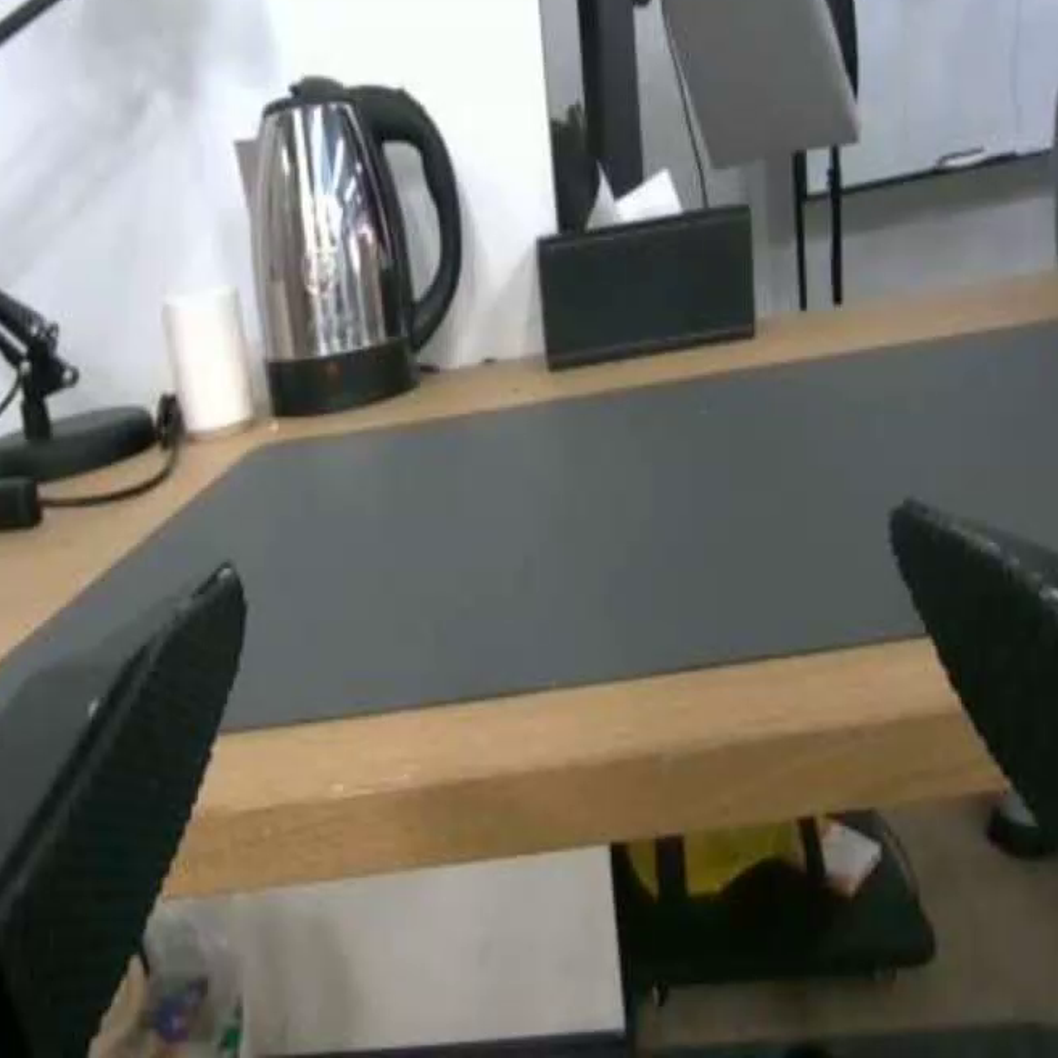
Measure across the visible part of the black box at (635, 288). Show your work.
True size: about 20.0 cm
Edges: (541, 305), (752, 269)
Size in pixels = sqrt((752 - 541)^2 + (305 - 269)^2) = 214 px
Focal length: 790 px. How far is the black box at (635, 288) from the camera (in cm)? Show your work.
Depth = focal length * true size / size in pixels = 790 * 20.0 / 214 = 73.8 cm
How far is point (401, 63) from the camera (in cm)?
81.6
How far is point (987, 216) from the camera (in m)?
2.749
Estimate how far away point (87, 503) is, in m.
0.553
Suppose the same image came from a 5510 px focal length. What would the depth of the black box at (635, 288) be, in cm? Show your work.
Depth = focal length * true size / size in pixels = 5510 * 20.0 / 214 = 515.0 cm
